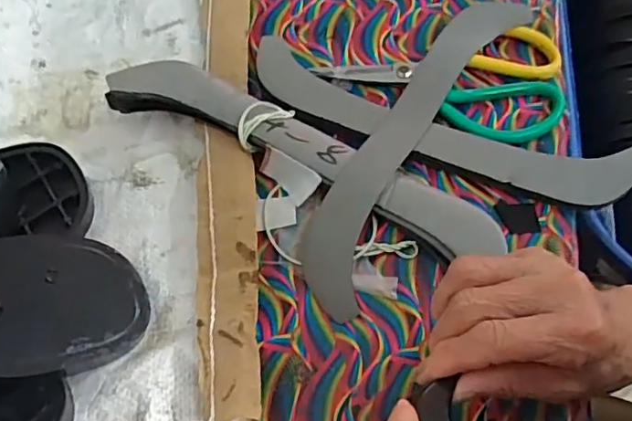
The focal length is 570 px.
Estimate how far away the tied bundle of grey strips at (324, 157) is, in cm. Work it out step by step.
Opposite edges: (110, 74), (503, 251)
Actual size ≈ 29.6 cm
Size in the image = √((503 − 110)² + (251 − 74)²) = 431 px
Distance from the camera = focal length × actual size / size in the image = 570 × 29.6 / 431 = 39.1 cm
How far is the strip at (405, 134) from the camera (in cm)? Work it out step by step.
Opposite edges: (499, 2), (318, 303)
Actual size ≈ 25.3 cm
Size in the image = √((499 − 318)² + (303 − 2)²) = 351 px
Distance from the camera = focal length × actual size / size in the image = 570 × 25.3 / 351 = 41.1 cm
